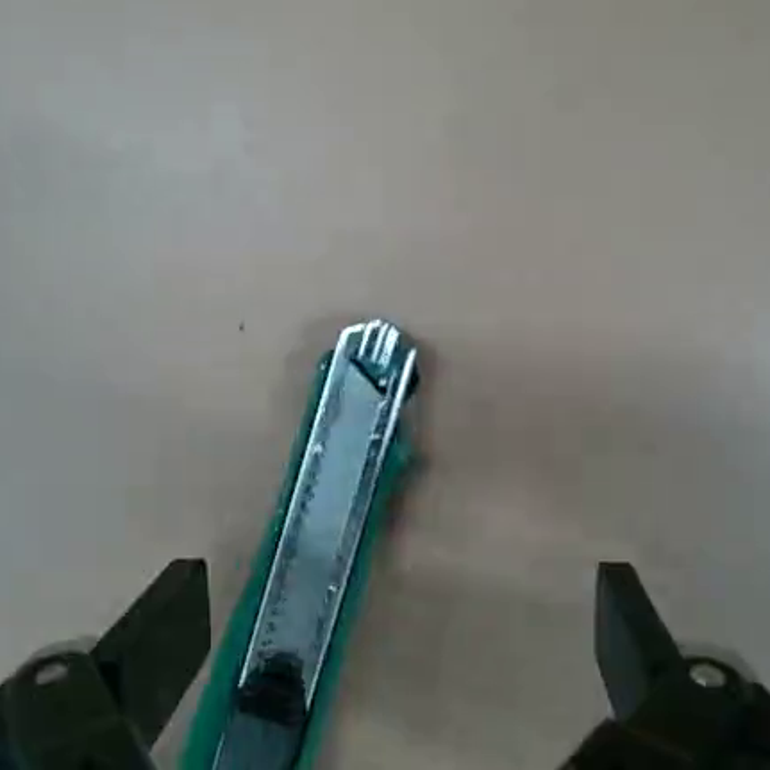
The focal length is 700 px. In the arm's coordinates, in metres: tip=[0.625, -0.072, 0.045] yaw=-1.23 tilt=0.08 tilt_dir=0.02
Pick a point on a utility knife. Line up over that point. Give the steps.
Utility knife: pixel (326, 529)
Where the gripper would land: (412, 521)
Offset right in the picture ≈ -0.022 m
Offset up in the picture ≈ 0.003 m
Picture right, in the arm's axes = (cos(yaw), sin(yaw)) = (cos(-1.23), sin(-1.23)) = (0.334, -0.942)
Picture up, in the arm's axes = (-sin(yaw), cos(yaw)) = (0.942, 0.334)
Move = offset right · picture right + offset up · picture up = -0.022 · (0.334, -0.942) + 0.003 · (0.942, 0.334) = (-0.005, 0.022) m
Goal = tip + move = (0.625, -0.072) + (-0.005, 0.022) = (0.620, -0.050) m
Distance to move = √((-0.005)² + 0.022²) = 0.023 m
Lined up to begin with (within 0.02 m)? 0.023 ≥ 0.02, so no
